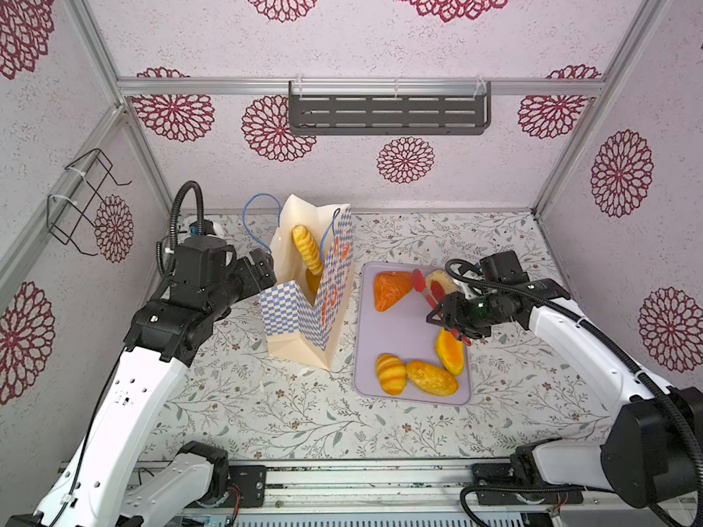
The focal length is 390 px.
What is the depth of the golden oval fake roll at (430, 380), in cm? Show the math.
Edges: (405, 368), (456, 391)
Physical span ≈ 11.7 cm
Span in the image = √((456 - 405)² + (391 - 368)²) = 56 px
Distance = focal length · physical span / span in the image = 390 · 11.7 / 56 = 81.5 cm
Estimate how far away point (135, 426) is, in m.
0.418
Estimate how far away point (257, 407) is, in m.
0.852
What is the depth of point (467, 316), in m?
0.739
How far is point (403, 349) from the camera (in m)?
0.926
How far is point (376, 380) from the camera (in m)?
0.880
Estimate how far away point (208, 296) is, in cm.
52.9
